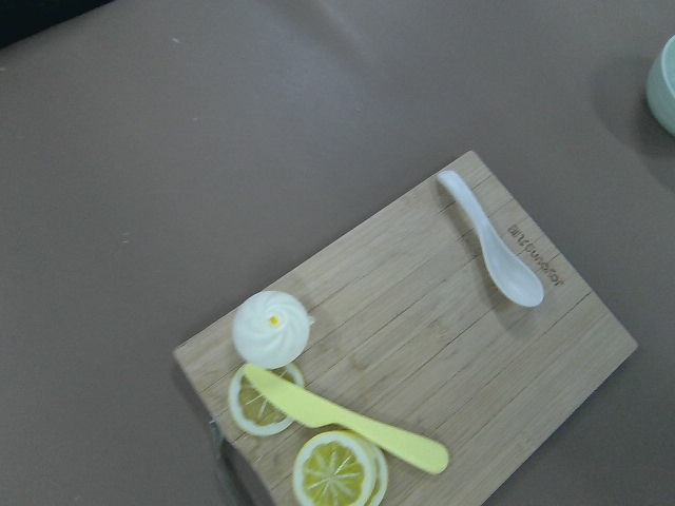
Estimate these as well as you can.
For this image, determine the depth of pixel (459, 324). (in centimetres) 42.5 cm or so.
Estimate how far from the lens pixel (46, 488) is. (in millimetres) About 355 mm from the camera.
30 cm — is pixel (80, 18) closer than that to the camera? No.
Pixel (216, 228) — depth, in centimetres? Roughly 43.7 cm.
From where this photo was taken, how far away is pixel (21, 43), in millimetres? Approximately 470 mm.
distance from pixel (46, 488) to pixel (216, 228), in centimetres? It comes to 23.5 cm.
